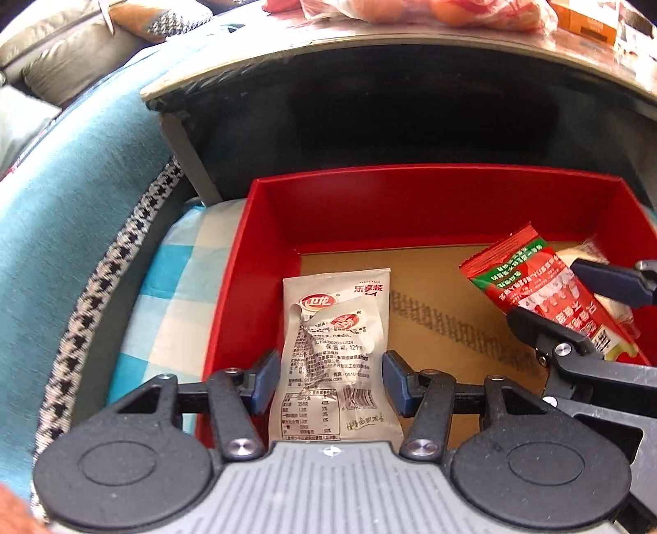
Of the two, the teal sofa at column 81, row 173 and the red packet at column 542, row 288, the one nearest the camera is the red packet.
Comparing the red box at column 430, row 196 with the white snack packet at column 335, row 369, the nearer to the camera is the white snack packet.
The actual distance between the white snack packet at column 335, row 369 and pixel column 399, row 26 is close to 0.219 meters.
The distance between the lens and the blue checked cloth at column 173, row 296 is 0.229 meters.
The distance of the red box at column 430, row 196 from the blue checked cloth at column 173, row 296 is about 0.210 meters.
